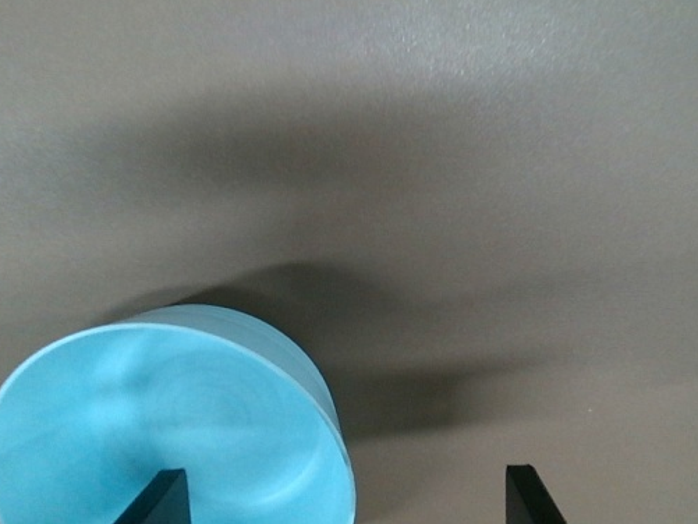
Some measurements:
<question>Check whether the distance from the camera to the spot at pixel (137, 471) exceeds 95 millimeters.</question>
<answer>Yes.</answer>
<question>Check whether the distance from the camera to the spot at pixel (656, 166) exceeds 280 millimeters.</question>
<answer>No.</answer>
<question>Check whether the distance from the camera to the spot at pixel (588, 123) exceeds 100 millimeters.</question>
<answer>Yes.</answer>
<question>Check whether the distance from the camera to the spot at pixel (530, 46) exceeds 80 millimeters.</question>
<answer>Yes.</answer>
